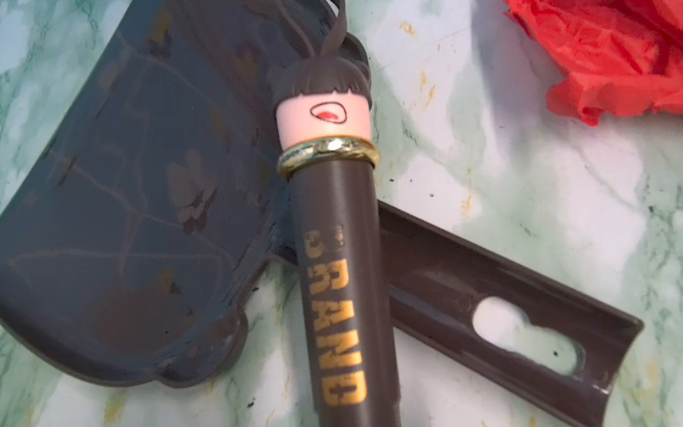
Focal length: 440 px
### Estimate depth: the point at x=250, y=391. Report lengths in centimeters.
Close to 14.7 centimeters.

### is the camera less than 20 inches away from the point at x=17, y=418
yes

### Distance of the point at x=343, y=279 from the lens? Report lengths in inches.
About 4.3 inches.

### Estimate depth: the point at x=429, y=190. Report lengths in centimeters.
It's about 14.7 centimeters away.

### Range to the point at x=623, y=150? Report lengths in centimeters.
The depth is 13.0 centimeters.

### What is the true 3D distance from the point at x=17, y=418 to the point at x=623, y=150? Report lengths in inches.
I'd say 9.2 inches.

